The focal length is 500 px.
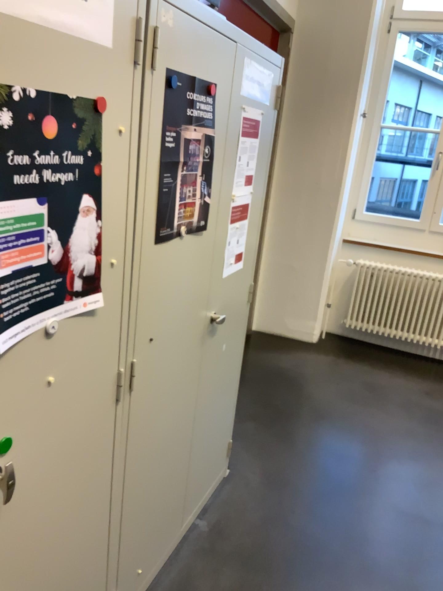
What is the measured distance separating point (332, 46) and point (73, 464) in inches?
138

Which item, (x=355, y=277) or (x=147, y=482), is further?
(x=355, y=277)

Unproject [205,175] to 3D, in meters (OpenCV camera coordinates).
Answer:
(-0.05, -0.35, 1.51)

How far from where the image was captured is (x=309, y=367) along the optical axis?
3793 millimetres

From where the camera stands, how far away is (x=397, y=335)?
419 centimetres

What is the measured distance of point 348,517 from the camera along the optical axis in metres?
2.25

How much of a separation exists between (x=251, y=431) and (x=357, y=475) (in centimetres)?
62

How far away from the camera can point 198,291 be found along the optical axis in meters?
1.67

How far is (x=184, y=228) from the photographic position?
144 centimetres

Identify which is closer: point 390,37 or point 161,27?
point 161,27

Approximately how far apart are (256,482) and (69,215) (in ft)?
6.15

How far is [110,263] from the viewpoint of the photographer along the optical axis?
3.66ft

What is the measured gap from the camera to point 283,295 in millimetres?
4234

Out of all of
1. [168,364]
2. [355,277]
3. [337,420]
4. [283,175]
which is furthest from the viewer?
[355,277]

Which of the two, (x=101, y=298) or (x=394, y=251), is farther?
(x=394, y=251)

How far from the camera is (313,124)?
382cm

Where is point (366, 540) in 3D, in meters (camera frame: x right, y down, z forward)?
(0.63, 1.08, 2.13)

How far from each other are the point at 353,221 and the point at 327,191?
1.81 ft

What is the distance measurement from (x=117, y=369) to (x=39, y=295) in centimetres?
40

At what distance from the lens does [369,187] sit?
4316 mm

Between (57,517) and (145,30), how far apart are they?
1.10 m

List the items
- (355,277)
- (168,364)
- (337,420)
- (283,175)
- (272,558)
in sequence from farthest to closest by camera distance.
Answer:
(355,277) > (283,175) > (337,420) > (272,558) > (168,364)

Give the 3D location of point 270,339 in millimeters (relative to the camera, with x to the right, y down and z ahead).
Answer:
(422, 431, 4242)
